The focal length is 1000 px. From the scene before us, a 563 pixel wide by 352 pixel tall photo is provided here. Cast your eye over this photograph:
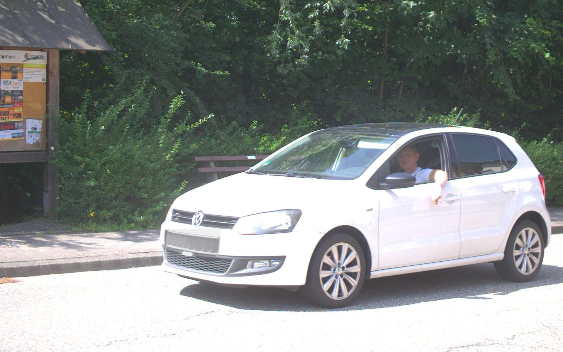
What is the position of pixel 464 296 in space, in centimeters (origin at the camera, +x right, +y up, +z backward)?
(159, -106, -864)

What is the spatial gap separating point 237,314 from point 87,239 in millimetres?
3491

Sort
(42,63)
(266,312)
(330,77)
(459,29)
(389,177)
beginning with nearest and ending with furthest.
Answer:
(266,312) → (389,177) → (42,63) → (330,77) → (459,29)

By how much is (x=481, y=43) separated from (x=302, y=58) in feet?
10.4

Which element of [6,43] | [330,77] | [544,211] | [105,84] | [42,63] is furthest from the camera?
[330,77]

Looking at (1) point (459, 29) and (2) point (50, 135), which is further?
(1) point (459, 29)

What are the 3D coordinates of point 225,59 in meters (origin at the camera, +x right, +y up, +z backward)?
(-0.90, 1.86, -16.63)

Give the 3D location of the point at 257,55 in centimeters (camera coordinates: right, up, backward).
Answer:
(-40, 205, -1774)

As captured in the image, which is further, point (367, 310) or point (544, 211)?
point (544, 211)

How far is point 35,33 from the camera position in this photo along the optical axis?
11158mm

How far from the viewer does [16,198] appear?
57.4 feet

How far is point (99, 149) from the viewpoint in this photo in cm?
1157

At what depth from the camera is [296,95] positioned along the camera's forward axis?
18.0 m

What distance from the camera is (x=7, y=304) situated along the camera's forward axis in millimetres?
7556

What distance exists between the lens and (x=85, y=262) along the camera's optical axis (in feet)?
30.5

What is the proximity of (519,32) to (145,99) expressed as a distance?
675cm

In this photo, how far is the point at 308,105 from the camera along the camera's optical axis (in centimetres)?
1852

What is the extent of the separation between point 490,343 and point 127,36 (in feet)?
31.4

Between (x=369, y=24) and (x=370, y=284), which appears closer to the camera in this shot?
(x=370, y=284)

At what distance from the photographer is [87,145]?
1154 centimetres

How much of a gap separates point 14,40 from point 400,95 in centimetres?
971

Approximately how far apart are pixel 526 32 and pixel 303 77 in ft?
12.8

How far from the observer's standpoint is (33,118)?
1183cm
